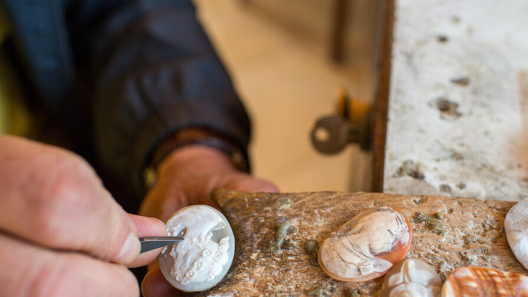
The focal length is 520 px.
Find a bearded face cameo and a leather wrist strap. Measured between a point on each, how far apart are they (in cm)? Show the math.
Bearded face cameo: pixel (366, 246), depth ≈ 22.1 cm
Leather wrist strap: pixel (194, 141), depth ≈ 35.9 cm
Difference across the image ≈ 11.8 cm
Depth difference = 35.9 - 22.1 = 13.8 cm
Total distance = √(difference across the image² + depth difference²) = √(11.8² + 13.8²) = 18.2 cm
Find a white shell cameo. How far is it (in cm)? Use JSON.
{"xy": [198, 248], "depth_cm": 23.0}
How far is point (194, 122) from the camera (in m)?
0.36
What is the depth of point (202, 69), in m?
0.38
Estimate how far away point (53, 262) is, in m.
0.18
